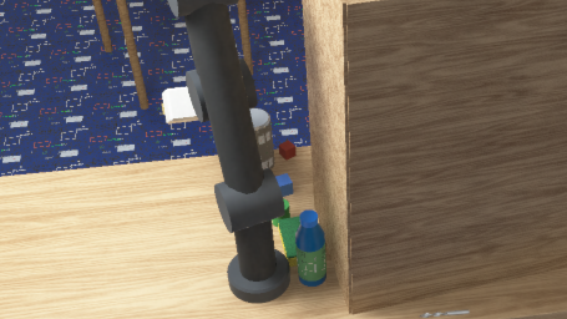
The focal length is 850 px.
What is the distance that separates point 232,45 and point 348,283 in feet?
1.414

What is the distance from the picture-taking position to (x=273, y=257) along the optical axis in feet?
4.782

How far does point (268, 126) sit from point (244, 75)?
32.3 centimetres

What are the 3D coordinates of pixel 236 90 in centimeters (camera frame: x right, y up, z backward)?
(-6.9, 10.2, -128.4)

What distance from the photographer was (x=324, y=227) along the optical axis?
5.102 ft

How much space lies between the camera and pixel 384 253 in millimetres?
1356

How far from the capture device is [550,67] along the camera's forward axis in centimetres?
116.9

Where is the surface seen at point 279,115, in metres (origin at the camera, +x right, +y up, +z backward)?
(-0.011, 0.146, -2.851)

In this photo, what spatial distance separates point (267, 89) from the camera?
2.963 metres

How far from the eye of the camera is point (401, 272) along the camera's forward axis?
54.97 inches

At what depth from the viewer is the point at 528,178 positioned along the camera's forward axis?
1.310 meters

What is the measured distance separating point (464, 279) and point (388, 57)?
0.512 meters

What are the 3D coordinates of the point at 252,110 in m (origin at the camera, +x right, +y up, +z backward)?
(-0.060, 0.096, -1.683)

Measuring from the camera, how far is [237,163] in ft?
4.343

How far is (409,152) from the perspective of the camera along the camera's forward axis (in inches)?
48.12
